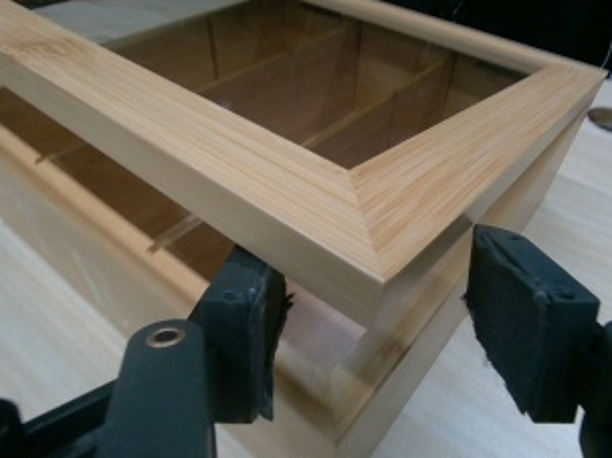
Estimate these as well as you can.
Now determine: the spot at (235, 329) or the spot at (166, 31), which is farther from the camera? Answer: The spot at (166, 31)
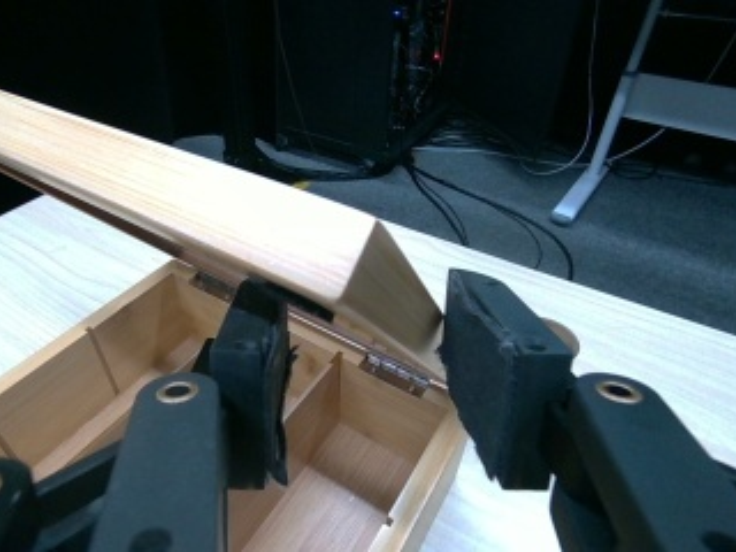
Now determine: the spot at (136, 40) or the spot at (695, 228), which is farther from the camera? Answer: The spot at (695, 228)
